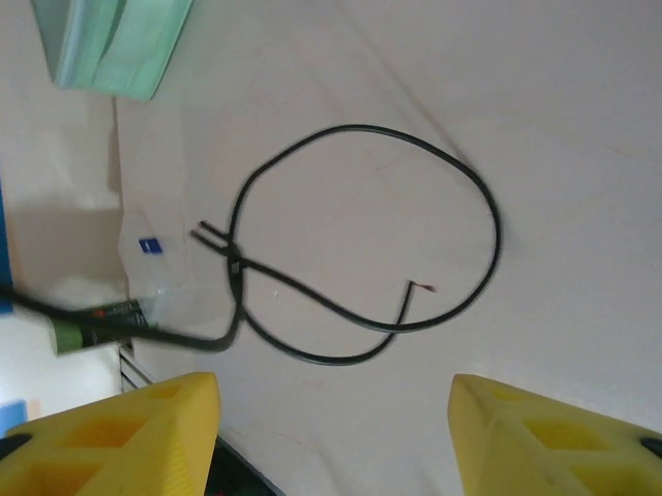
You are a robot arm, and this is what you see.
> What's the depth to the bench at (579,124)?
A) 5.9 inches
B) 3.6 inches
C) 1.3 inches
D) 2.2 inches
A) 5.9 inches
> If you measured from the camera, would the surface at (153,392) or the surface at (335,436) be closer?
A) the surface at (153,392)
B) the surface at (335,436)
A) the surface at (153,392)
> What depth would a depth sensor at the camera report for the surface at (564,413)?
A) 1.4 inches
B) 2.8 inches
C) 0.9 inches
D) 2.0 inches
B) 2.8 inches
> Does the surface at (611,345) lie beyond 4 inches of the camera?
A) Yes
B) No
A) Yes
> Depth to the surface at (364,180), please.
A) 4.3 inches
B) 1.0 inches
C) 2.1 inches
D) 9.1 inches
D) 9.1 inches
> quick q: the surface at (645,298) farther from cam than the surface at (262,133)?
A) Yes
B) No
B) No
